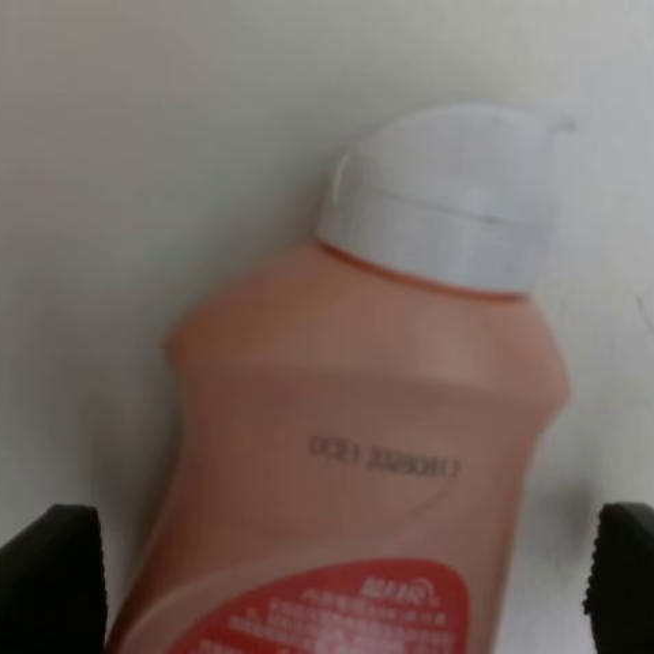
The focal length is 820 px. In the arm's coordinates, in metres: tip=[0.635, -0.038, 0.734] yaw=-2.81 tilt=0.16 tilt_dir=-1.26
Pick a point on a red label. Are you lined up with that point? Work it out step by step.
Red label: pixel (367, 606)
Spot straight below the gripper: (348, 533)
Gap right in the picture ≈ 0.001 m
Gap up in the picture ≈ 0.007 m (measured parallel to the ground, though from here the point appears below the landing spot)
Picture right, in the arm's axes = (cos(yaw), sin(yaw)) = (cos(-2.81), sin(-2.81)) = (-0.946, -0.326)
Picture up, in the arm's axes = (-sin(yaw), cos(yaw)) = (0.326, -0.946)
Move = gap right · picture right + gap up · picture up = 0.001 · (-0.946, -0.326) + 0.007 · (0.326, -0.946) = (0.001, -0.007) m
New position = tip + move = (0.635, -0.038) + (0.001, -0.007) = (0.636, -0.045) m
Distance to move = √(0.001² + (-0.007)²) = 0.007 m
Lined up (within 0.02 m)? 0.007 < 0.02, so yes
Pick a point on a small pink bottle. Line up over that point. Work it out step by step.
Small pink bottle: pixel (374, 382)
Spot straight below the gripper: (348, 533)
Gap right in the picture ≈ 0.002 m
Gap up in the picture ≈ 0.033 m
Picture right, in the arm's axes = (cos(yaw), sin(yaw)) = (cos(-2.81), sin(-2.81)) = (-0.946, -0.326)
Picture up, in the arm's axes = (-sin(yaw), cos(yaw)) = (0.326, -0.946)
Move = gap right · picture right + gap up · picture up = 0.002 · (-0.946, -0.326) + 0.033 · (0.326, -0.946) = (0.009, -0.032) m
New position = tip + move = (0.635, -0.038) + (0.009, -0.032) = (0.644, -0.070) m
Distance to move = √(0.009² + (-0.032)²) = 0.033 m
Lined up to begin with (within 0.02 m)? 0.033 ≥ 0.02, so no
